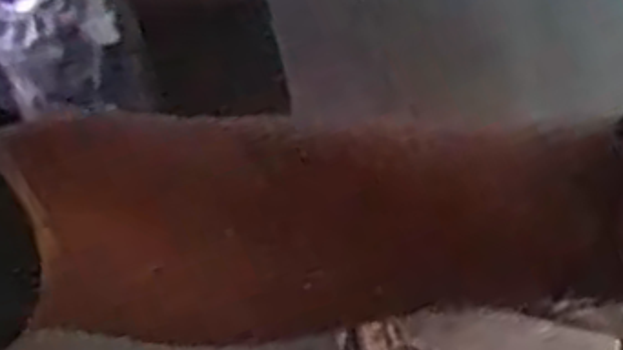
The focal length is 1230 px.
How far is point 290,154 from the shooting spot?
40.6cm

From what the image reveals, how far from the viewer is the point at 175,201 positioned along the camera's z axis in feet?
1.366

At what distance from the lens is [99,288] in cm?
42.4

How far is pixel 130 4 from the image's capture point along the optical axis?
57.77 inches

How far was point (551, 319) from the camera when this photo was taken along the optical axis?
32.43 inches

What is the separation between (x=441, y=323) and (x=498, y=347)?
40 millimetres

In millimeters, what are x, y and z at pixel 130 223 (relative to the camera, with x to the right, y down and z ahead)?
(-62, 16, 419)

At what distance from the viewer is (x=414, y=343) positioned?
0.811 meters

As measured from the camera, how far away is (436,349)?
0.811m

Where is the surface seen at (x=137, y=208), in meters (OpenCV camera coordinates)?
(-0.059, 0.011, 0.419)

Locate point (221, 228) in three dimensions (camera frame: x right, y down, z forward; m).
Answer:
(-0.031, 0.018, 0.417)

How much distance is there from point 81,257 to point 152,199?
0.105ft

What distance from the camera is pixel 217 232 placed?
41.7 centimetres

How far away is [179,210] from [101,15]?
0.982 meters

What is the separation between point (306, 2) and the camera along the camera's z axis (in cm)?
101.8
